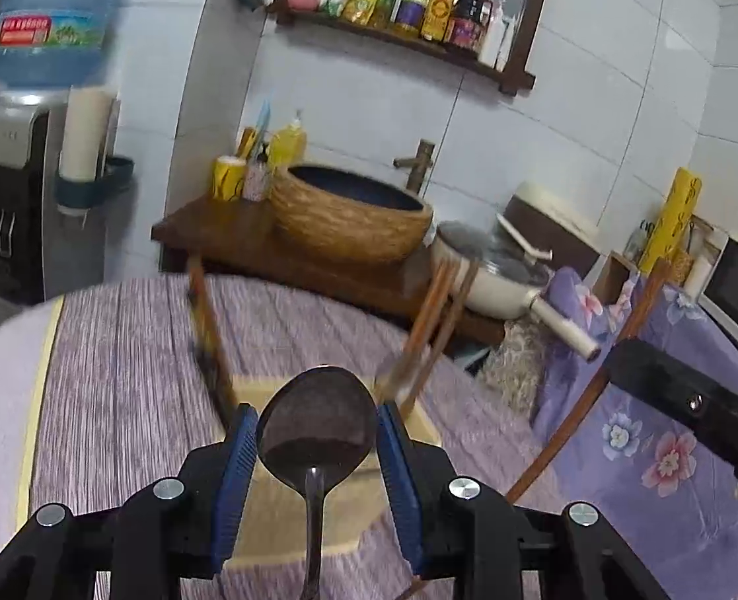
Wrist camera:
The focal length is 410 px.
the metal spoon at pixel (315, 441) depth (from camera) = 11.2 centimetres
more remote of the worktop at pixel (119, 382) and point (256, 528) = the worktop at pixel (119, 382)
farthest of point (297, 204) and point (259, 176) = point (259, 176)
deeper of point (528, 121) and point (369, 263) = point (528, 121)
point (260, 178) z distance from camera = 102.8 centimetres
